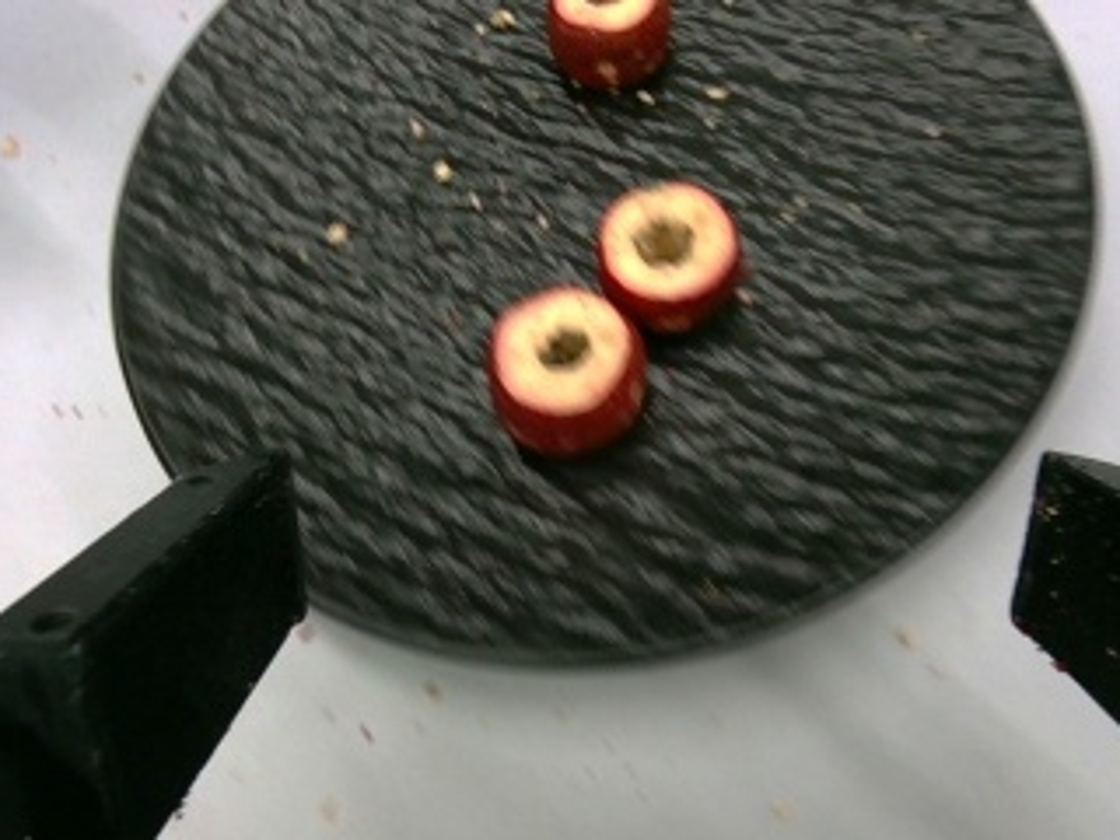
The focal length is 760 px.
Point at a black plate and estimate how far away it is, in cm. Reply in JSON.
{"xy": [897, 351], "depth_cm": 14.7}
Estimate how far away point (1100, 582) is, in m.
0.078
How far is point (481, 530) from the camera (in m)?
0.144
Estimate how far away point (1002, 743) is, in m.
0.137
